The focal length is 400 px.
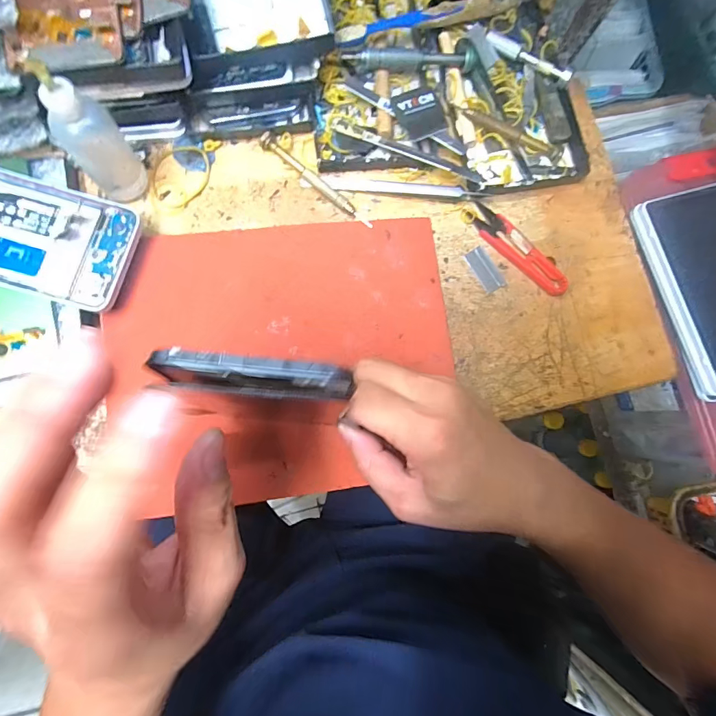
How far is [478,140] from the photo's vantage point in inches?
13.37

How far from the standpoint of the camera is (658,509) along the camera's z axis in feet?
1.586

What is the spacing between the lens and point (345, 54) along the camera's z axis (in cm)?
31.4

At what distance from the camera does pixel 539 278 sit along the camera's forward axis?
333mm

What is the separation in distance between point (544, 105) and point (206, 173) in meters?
0.288

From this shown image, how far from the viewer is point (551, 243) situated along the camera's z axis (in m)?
0.342

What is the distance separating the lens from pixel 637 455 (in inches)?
18.91

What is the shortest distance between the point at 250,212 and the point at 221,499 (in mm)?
241

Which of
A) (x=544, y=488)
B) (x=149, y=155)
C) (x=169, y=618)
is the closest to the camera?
(x=169, y=618)

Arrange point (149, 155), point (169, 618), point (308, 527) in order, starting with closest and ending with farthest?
1. point (169, 618)
2. point (149, 155)
3. point (308, 527)

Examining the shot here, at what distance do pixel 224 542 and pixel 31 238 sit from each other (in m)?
0.257

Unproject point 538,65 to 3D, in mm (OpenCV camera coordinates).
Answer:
(152, -245, 340)

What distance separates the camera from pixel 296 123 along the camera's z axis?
330mm

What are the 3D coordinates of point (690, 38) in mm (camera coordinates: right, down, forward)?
(413, -397, 502)

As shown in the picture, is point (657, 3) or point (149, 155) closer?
point (149, 155)

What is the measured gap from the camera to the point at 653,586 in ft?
0.822

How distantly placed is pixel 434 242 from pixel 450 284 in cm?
3.8

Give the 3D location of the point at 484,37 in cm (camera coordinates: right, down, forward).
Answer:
(10.6, -27.0, 34.0)

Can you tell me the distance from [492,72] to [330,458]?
35.0cm

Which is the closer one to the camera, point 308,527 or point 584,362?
point 584,362

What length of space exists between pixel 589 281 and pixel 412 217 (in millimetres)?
158

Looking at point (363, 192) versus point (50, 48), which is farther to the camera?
point (363, 192)

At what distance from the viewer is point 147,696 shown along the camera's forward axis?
0.177 m
